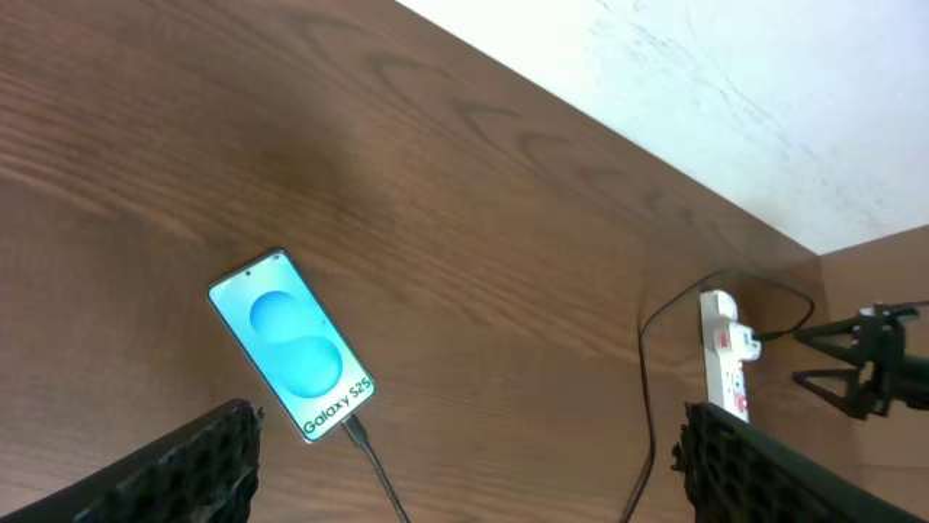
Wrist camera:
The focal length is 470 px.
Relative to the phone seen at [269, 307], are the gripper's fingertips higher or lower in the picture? Lower.
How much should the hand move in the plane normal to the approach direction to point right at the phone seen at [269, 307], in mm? Left: 158 millimetres, down: 125 millimetres.
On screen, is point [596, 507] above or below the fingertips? Below.
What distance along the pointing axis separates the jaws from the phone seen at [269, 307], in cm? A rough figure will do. 25 centimetres.
